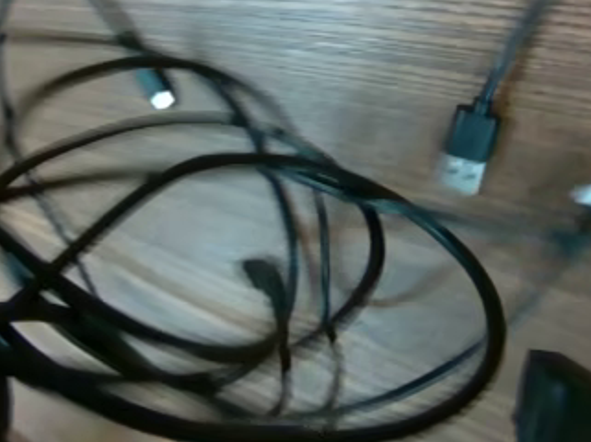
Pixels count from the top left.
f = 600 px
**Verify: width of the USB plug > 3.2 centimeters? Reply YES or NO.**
NO.

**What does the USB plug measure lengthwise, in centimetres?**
3.1 centimeters.

